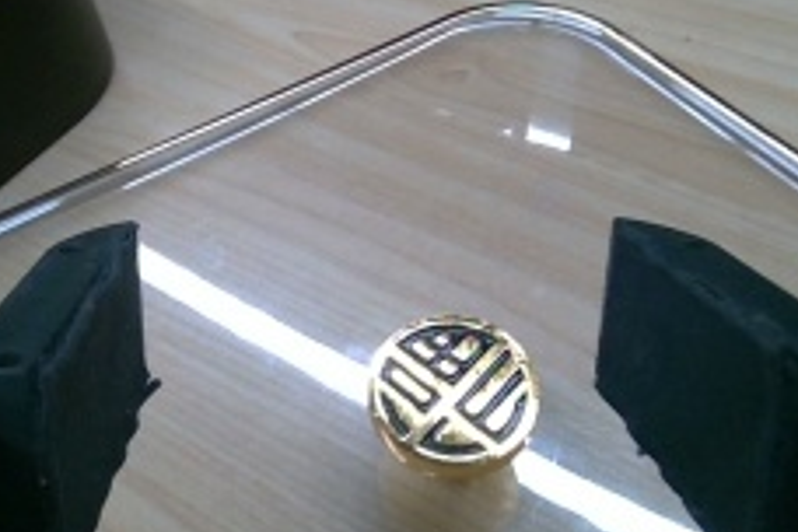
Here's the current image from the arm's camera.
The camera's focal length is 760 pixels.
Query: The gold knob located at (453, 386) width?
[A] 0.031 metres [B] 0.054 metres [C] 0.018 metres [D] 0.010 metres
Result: A
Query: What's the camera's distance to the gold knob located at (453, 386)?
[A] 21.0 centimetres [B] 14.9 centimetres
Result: B
